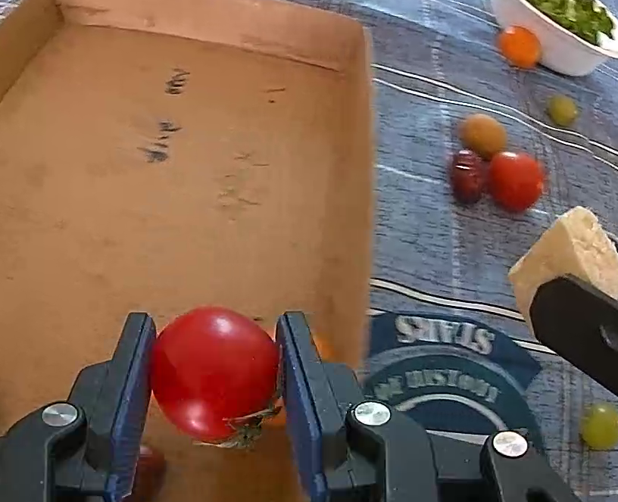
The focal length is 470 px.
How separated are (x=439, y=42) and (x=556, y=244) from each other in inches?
9.76

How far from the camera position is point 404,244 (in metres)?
0.220

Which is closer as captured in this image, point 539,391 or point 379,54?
point 539,391

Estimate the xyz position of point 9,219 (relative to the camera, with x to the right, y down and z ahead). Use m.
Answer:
(-0.133, -0.012, 0.178)

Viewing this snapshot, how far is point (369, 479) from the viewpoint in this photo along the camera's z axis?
7.4cm

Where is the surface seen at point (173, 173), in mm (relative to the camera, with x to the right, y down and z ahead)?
(-63, -36, 209)

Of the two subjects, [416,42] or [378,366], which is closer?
[378,366]

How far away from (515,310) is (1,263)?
240 mm

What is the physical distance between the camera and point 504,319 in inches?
8.39

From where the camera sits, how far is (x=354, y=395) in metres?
0.093

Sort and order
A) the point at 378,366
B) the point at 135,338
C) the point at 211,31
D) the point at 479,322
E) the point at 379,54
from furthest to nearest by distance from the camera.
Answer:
the point at 379,54
the point at 211,31
the point at 479,322
the point at 378,366
the point at 135,338

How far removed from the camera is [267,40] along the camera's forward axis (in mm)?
261

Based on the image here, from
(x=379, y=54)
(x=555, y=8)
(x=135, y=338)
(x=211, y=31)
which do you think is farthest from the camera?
(x=555, y=8)

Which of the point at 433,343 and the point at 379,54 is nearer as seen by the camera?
the point at 433,343

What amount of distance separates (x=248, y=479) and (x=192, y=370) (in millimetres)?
79

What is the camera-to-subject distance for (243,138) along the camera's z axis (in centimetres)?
22.9

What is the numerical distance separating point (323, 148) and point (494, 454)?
18.9 cm

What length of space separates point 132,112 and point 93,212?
6.5 centimetres

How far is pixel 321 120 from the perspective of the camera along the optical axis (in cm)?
24.8

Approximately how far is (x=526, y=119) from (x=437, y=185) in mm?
114

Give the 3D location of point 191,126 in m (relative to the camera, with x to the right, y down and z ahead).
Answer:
(-0.059, -0.064, 0.227)

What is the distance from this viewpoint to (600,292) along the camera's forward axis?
101 millimetres

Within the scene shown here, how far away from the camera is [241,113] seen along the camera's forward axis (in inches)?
9.36
